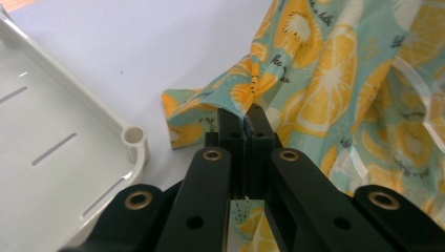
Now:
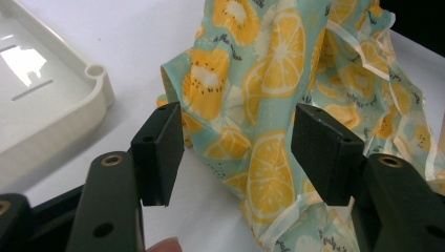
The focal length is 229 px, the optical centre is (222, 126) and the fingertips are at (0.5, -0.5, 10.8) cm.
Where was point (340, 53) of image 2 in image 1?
[393, 104]
